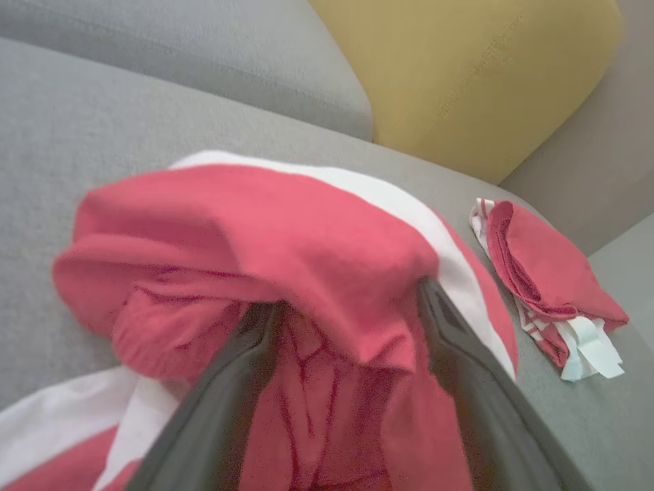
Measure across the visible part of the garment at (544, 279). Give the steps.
Physical span ≈ 19.0 cm
Edges: (487, 200), (614, 376)
Apparent span = √((614 - 487)² + (376 - 200)²) = 217 px
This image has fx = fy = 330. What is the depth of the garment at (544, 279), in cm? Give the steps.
Distance = focal length × physical span / apparent span = 330 × 19.0 / 217 = 28.9 cm
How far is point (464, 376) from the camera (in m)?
0.073
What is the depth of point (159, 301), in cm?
9.3
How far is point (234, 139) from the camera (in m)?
0.253
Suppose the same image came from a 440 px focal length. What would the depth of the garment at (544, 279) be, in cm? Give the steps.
Distance = focal length × physical span / apparent span = 440 × 19.0 / 217 = 38.5 cm
